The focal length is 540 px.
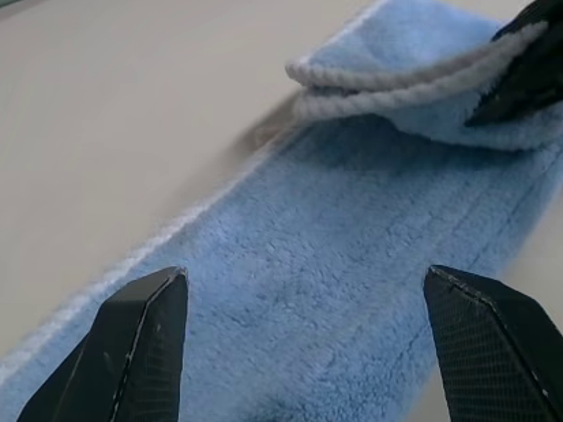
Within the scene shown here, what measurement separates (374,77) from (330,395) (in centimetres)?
12.0

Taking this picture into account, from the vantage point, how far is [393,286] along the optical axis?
0.175 metres

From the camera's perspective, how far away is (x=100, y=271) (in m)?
0.200

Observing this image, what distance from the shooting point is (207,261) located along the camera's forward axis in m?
0.195

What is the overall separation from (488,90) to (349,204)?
2.51 inches

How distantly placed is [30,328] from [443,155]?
0.170 meters

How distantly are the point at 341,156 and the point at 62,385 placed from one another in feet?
0.590

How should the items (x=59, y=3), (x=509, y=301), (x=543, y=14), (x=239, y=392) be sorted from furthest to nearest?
(x=59, y=3), (x=543, y=14), (x=239, y=392), (x=509, y=301)

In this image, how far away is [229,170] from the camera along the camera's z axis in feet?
0.795

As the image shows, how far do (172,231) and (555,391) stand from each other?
0.166 metres

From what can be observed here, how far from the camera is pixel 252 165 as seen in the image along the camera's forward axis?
0.782 feet

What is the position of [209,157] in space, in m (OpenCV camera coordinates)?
(-0.034, -0.025, 0.252)

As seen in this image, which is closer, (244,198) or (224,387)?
(224,387)

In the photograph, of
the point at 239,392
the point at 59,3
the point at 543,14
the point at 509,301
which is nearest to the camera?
the point at 509,301

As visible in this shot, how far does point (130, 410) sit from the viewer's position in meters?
0.064

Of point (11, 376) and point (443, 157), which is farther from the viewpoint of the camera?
point (443, 157)

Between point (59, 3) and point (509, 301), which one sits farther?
point (59, 3)

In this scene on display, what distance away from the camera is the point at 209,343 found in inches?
6.50

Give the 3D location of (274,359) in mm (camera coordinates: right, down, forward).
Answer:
(-2, 43, 155)

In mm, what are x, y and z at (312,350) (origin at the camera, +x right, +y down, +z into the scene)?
(9, 41, 156)

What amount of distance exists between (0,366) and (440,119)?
17.8 centimetres

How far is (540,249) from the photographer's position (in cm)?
19.1

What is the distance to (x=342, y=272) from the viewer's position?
0.184 m
